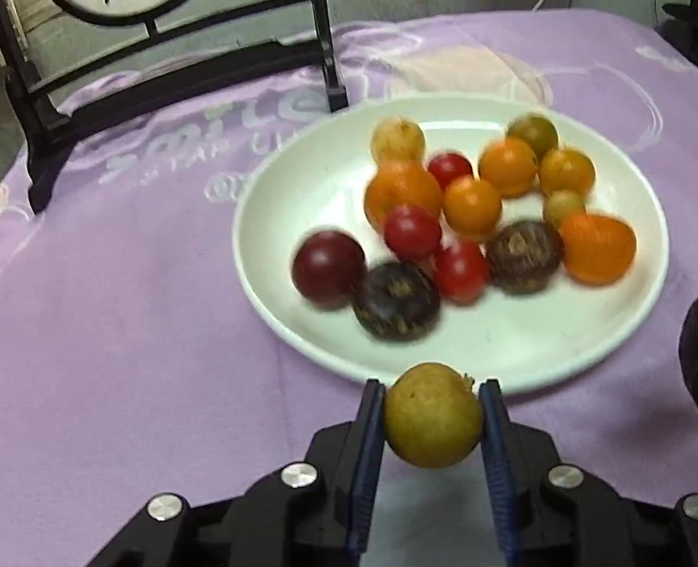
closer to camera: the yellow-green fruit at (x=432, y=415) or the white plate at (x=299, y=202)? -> It's the yellow-green fruit.
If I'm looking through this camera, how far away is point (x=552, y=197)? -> Depth: 23.9 centimeters.
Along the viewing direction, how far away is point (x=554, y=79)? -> About 36.1 centimeters.
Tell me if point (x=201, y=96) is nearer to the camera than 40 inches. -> yes
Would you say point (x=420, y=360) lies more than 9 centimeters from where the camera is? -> yes
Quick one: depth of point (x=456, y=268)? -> Roughly 21.3 centimeters.
